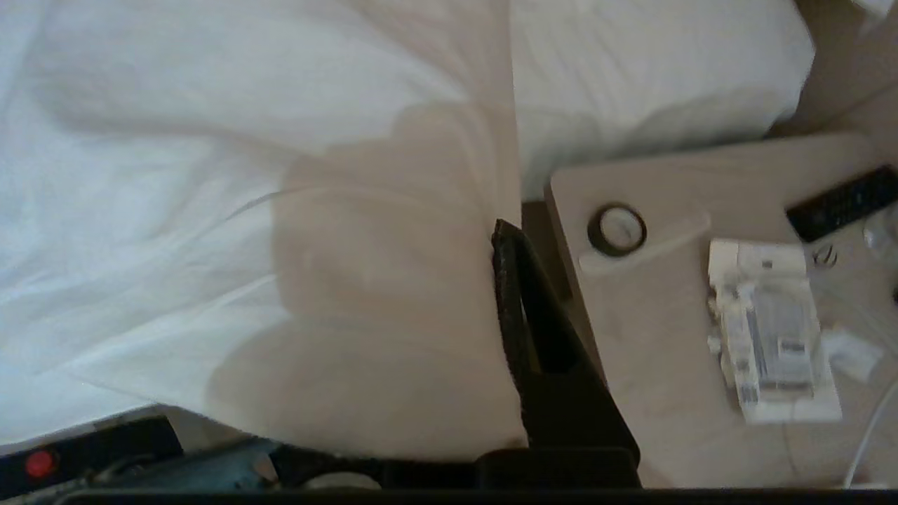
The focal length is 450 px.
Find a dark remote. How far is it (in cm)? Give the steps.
Location: (842, 203)
Edge pixels: (838, 185), (855, 222)
Span in the image = sqrt((855 - 838)^2 + (222 - 185)^2) = 41 px
Real span: about 4.9 cm
Distance from the camera = focal length * real span / span in the image = 450 * 4.9 / 41 = 53.8 cm
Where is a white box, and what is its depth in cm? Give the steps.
Location: (772, 329)
Edge pixels: (745, 241), (788, 422)
Span in the image = sqrt((788 - 745)^2 + (422 - 241)^2) = 186 px
Real span: about 18.7 cm
Distance from the camera = focal length * real span / span in the image = 450 * 18.7 / 186 = 45.2 cm
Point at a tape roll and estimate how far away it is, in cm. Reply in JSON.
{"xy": [616, 229], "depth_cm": 46.0}
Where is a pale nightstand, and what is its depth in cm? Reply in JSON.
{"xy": [666, 337], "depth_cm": 45.5}
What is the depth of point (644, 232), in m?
0.46
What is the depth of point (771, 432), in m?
0.44
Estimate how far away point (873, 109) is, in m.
0.58
